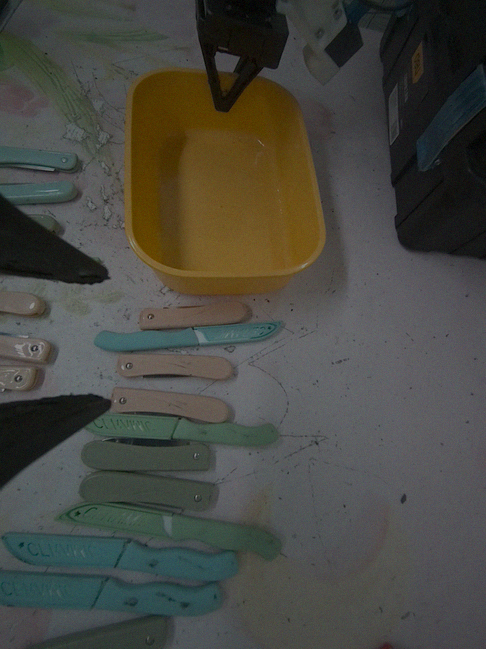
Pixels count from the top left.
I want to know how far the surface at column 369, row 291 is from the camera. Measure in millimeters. 318 mm
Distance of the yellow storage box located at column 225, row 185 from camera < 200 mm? no
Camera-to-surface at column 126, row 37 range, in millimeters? 397 mm
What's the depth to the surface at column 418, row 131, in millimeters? 317 mm
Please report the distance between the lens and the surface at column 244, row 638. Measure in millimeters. 205 mm
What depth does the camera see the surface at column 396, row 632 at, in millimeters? 218 mm
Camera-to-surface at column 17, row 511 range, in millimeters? 214 mm
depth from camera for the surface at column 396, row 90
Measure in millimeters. 381 mm
